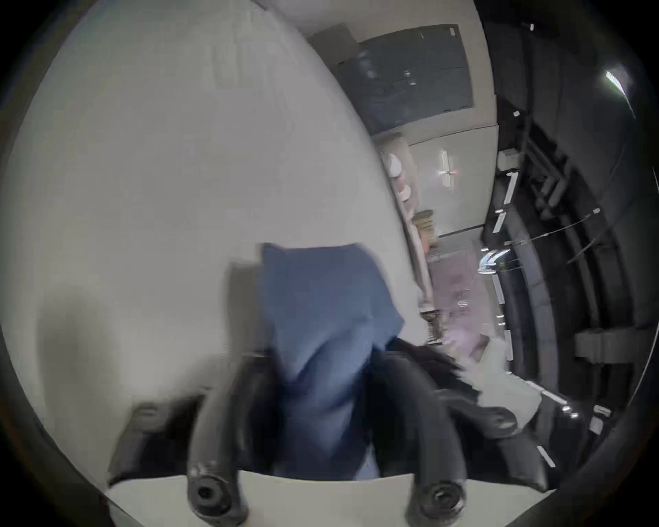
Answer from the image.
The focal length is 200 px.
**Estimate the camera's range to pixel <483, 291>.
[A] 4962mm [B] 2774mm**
A

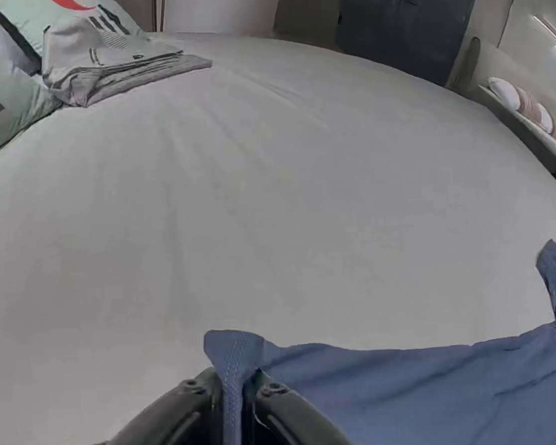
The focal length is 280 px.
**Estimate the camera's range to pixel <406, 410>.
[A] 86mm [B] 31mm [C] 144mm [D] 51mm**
C

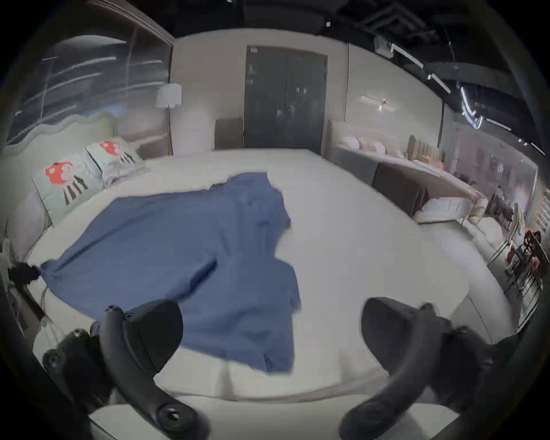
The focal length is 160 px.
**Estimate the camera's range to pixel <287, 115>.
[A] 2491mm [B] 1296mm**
A

